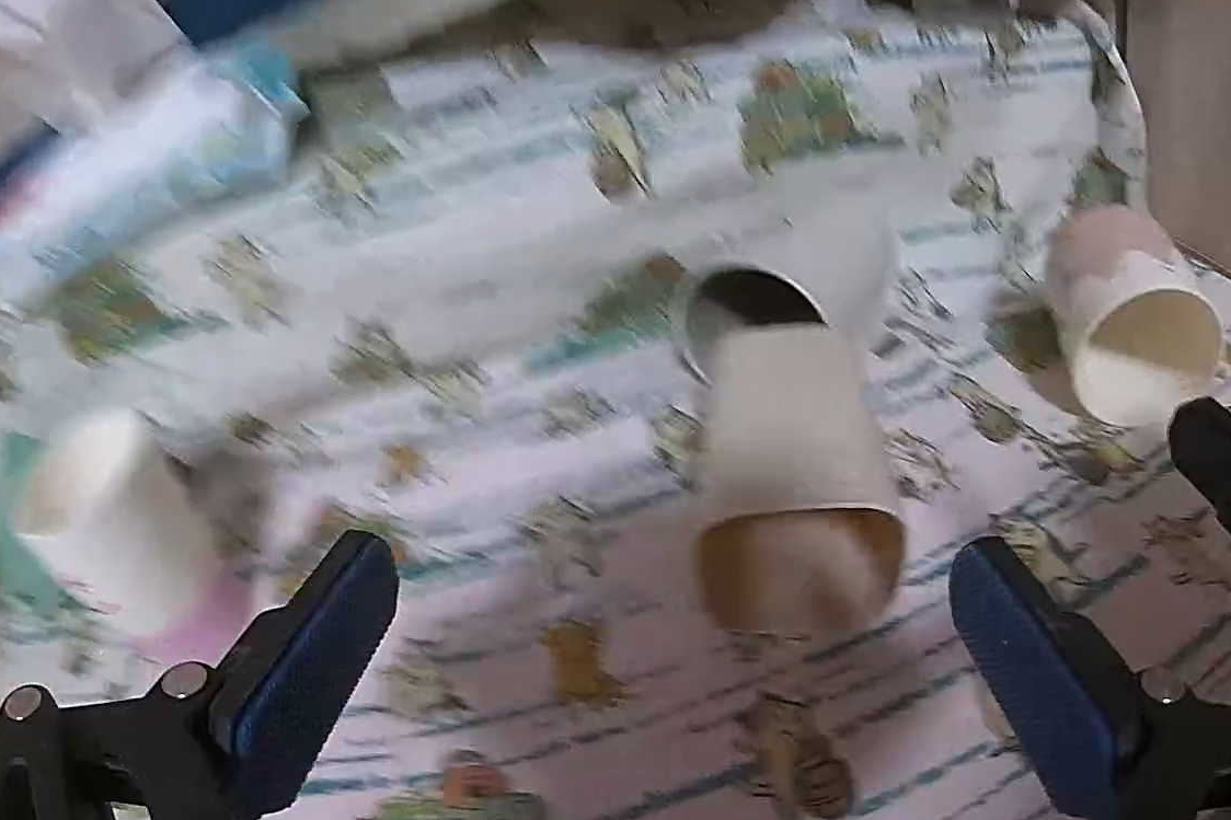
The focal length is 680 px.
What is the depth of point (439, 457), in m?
0.33
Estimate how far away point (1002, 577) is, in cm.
9.0
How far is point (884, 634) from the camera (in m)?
0.22
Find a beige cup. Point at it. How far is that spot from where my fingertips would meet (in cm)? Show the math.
Where the fingertips would meet: pixel (667, 520), depth ≈ 13.1 cm
Beige cup: pixel (795, 491), depth ≈ 19.5 cm
Forward = object depth - fingertip depth = 19.5 - 13.1 = 6.4 cm
Right of the fingertips ≈ 3.8 cm
Down from the fingertips ≈ 0.9 cm
Total distance = √(forward² + right² + down²) = √(6.4² + 3.8² + 0.9²) = 7.5 cm
